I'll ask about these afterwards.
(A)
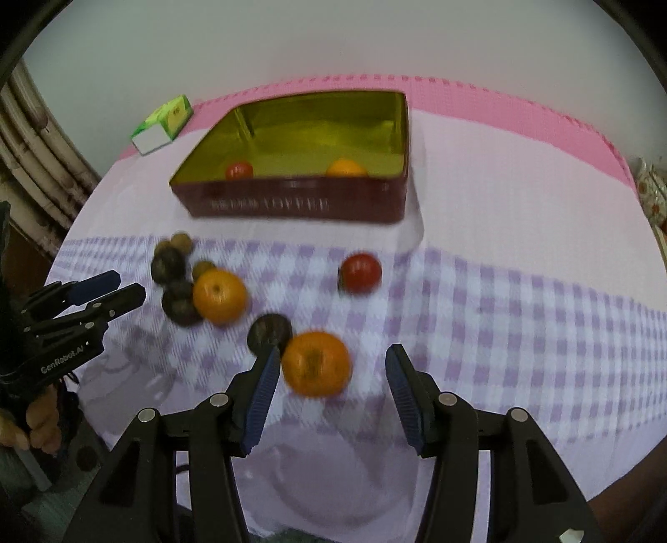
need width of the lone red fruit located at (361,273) 3.0 cm
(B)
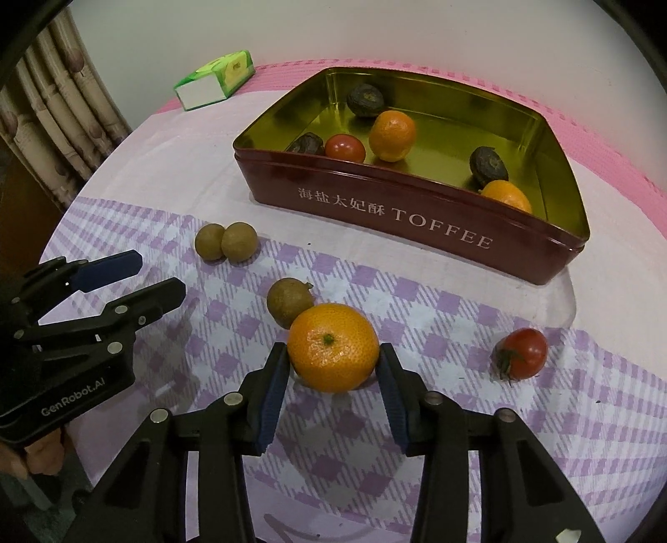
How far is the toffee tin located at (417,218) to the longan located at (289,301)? 8.2 cm
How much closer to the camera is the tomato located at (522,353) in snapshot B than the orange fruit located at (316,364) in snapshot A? 4.1 cm
